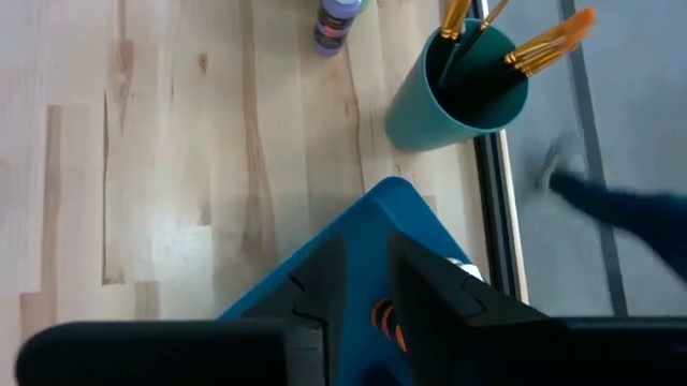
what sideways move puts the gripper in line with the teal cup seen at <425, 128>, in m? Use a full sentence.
The left-right offset of the teal cup seen at <425, 128> with respect to the end effector is 0.055 meters right.

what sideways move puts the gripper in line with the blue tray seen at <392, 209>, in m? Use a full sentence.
The left-right offset of the blue tray seen at <392, 209> with respect to the end effector is 0.037 meters right.

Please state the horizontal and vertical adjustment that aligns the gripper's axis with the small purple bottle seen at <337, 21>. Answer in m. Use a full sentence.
The in-plane displacement from the gripper axis to the small purple bottle seen at <337, 21> amounts to 0.015 meters left and 0.087 meters up.

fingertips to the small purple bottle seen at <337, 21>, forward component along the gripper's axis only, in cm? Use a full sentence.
Measured along the approach axis, the fingertips are short of the small purple bottle seen at <337, 21> by 23.9 centimeters.

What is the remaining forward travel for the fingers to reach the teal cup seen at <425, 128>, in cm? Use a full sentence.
The axial distance from the jaws to the teal cup seen at <425, 128> is 18.0 centimeters.

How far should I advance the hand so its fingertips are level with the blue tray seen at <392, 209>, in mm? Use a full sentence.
The gripper's remaining advance to be level with the blue tray seen at <392, 209> is 213 millimeters.

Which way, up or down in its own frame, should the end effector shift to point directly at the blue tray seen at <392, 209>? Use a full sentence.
To aim directly at the blue tray seen at <392, 209>, the end effector must shift, in its own frame, down.

